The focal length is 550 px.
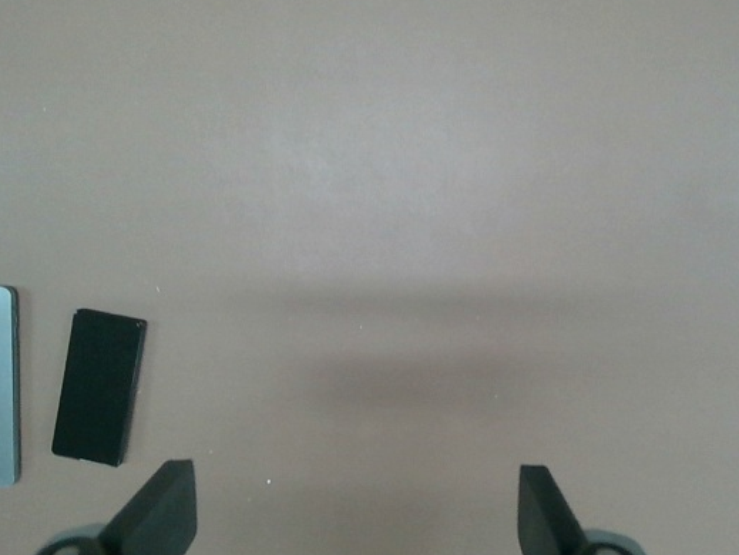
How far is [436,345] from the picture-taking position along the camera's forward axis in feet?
1.881

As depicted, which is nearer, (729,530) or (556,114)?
(556,114)

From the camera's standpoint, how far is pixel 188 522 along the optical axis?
14.9 centimetres

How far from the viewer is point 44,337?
58.8 cm

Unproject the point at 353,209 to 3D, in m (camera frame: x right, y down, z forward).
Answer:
(-0.015, -0.069, 0.562)

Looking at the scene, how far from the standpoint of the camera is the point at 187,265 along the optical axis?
57.4 cm

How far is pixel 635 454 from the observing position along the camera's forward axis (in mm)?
578

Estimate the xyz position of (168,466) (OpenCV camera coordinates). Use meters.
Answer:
(-0.054, 0.051, 0.150)

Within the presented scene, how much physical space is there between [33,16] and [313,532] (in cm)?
59.9

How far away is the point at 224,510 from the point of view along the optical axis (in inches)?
23.64

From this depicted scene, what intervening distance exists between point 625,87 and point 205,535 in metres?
0.646

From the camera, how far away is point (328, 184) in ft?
1.838

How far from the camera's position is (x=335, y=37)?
0.545 m

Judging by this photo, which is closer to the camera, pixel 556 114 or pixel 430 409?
pixel 556 114

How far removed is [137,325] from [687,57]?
0.619m

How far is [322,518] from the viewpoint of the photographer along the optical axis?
597 millimetres

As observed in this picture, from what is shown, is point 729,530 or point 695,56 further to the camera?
point 729,530

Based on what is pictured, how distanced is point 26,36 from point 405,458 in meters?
0.572

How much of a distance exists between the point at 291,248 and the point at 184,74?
0.659 feet

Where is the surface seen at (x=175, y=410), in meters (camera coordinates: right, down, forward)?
(-0.204, 0.140, 0.591)

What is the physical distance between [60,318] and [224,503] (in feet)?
0.852
